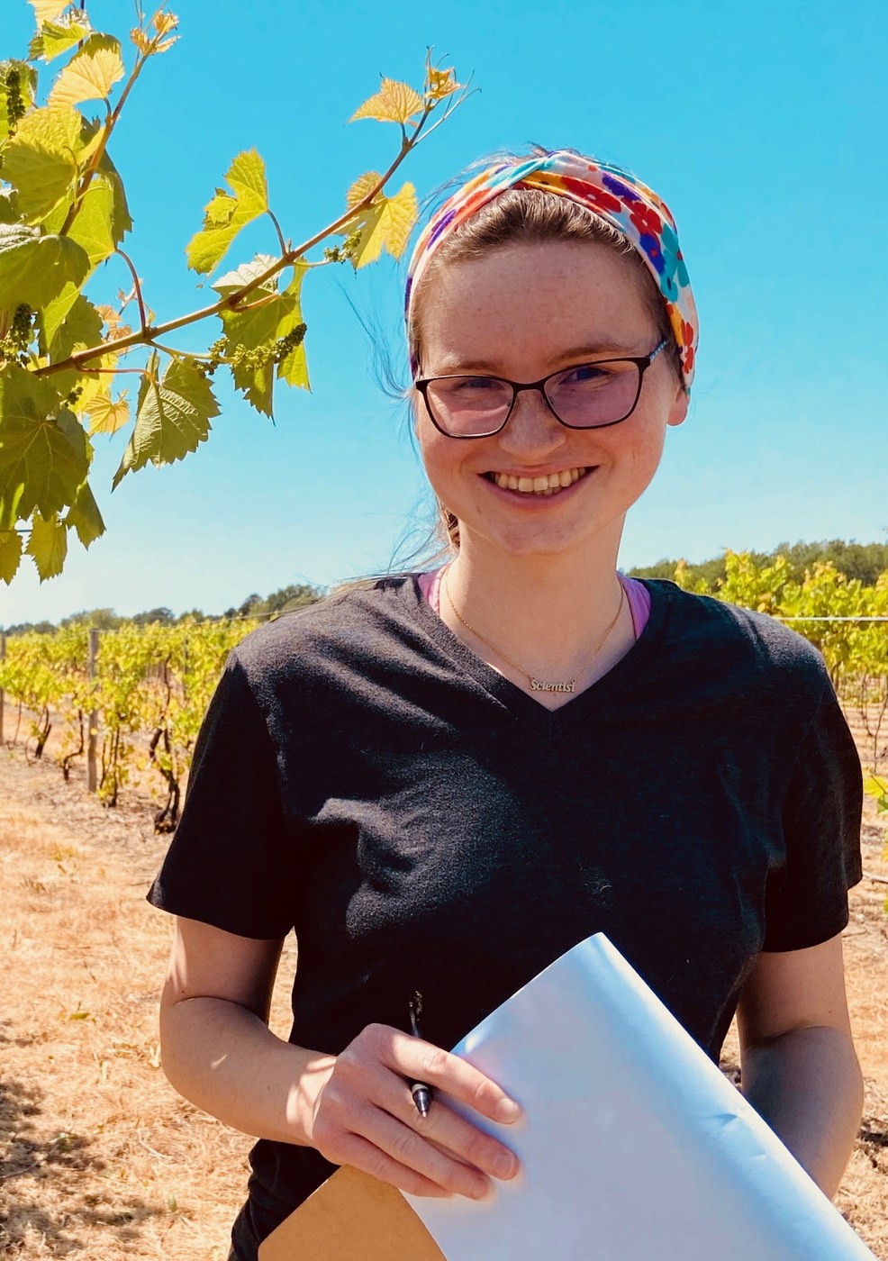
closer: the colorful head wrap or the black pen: the black pen
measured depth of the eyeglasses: 90.7cm
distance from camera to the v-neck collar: 94.2cm
